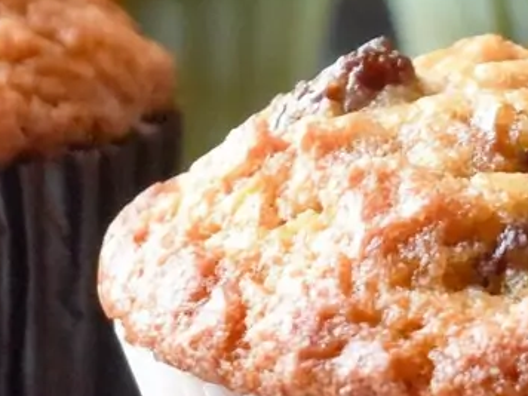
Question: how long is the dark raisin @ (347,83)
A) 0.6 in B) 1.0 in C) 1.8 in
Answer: A) 0.6 in

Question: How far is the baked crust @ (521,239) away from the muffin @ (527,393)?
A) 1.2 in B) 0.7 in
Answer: B) 0.7 in

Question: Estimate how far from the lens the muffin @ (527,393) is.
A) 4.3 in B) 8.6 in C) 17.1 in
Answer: B) 8.6 in

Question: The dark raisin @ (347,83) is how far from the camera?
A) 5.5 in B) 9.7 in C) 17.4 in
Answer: B) 9.7 in

